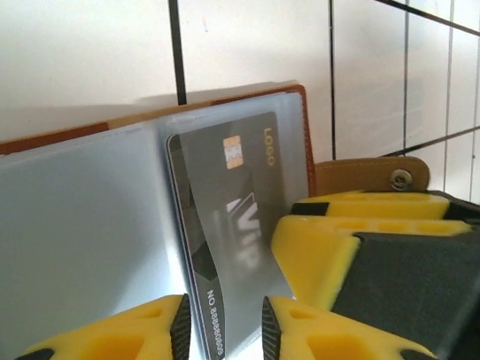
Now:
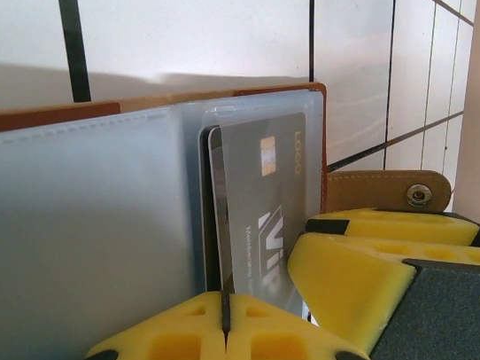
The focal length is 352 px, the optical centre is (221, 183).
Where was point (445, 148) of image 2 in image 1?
[473, 157]
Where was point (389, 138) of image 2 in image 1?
[407, 146]
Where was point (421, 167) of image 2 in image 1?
[445, 172]
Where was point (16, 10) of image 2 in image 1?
[151, 65]
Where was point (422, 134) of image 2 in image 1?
[444, 143]
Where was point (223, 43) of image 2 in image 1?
[266, 75]
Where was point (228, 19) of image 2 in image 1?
[268, 58]
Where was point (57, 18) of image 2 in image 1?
[170, 67]
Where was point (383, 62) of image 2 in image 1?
[398, 80]
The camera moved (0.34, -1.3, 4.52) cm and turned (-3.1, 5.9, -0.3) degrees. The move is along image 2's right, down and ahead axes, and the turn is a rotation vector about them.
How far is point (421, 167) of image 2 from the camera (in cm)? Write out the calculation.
In image 1: (445, 172)
Lens distortion: small
Without the rotation = (445, 172) rotated by (3.1, -5.9, 0.3) degrees = (398, 155)
Shift in x = 398 - 421 = -23 px
Pixels from centre = 398 - 221 = 177 px
Depth = (focal length · move right - pixels from centre · move ahead) / shift = (352 · 0.34 - 177 · 4.52) / (-23) = (119.68 - 800.04) / (-23) = -680.36 / (-23) = 29.6 cm
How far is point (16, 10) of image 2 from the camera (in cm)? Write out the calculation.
In image 1: (151, 65)
Lens distortion: small
Without the rotation = (151, 65) rotated by (3.1, -5.9, 0.3) degrees = (111, 39)
Shift in x = 111 - 16 = 95 px
Pixels from centre = 111 - 221 = -110 px
Depth = (focal length · move right - pixels from centre · move ahead) / shift = (352 · 0.34 - (-110) · 4.52) / 95 = (119.68 - (-497.2)) / 95 = 616.88 / 95 = 6.5 cm
